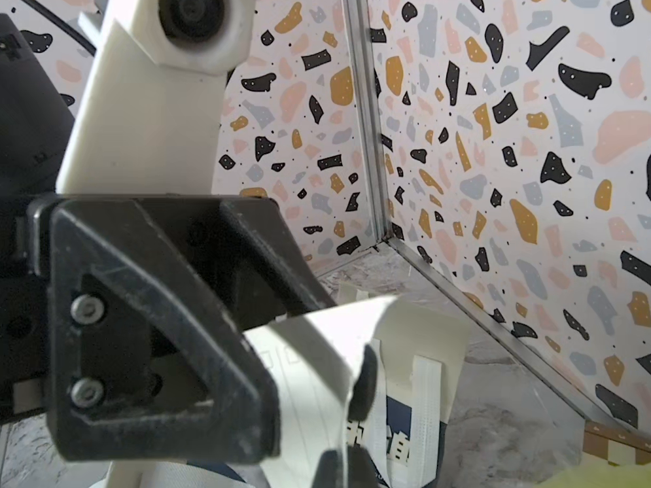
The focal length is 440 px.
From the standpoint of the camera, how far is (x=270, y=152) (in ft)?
2.66

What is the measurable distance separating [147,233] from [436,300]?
0.70 meters

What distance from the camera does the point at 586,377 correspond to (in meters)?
0.59

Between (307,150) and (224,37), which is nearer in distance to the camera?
(224,37)

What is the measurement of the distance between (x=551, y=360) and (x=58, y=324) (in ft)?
2.21

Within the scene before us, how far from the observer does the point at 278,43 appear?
2.408 ft

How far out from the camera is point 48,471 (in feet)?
2.10

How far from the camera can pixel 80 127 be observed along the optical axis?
0.13 meters

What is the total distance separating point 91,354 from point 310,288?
60 mm

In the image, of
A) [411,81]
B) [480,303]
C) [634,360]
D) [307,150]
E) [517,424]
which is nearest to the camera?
[634,360]

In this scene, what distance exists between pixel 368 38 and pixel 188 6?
27.95 inches

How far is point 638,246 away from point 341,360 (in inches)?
18.71

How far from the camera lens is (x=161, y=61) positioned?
12.4cm

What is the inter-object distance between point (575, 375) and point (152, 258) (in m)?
0.65

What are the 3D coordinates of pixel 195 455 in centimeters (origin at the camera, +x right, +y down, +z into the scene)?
(-3.0, 4.5, 10.5)

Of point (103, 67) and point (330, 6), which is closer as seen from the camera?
point (103, 67)

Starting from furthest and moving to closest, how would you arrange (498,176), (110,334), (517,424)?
(498,176), (517,424), (110,334)

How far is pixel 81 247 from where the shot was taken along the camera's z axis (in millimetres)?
112

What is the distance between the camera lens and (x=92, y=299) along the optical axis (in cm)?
11.6

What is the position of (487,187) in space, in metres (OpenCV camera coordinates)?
(0.238, -0.078, 0.628)

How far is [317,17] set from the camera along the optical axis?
2.423ft

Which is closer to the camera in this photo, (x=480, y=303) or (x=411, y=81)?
(x=411, y=81)

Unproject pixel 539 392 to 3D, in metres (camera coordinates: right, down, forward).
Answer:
(0.289, 0.186, 0.588)
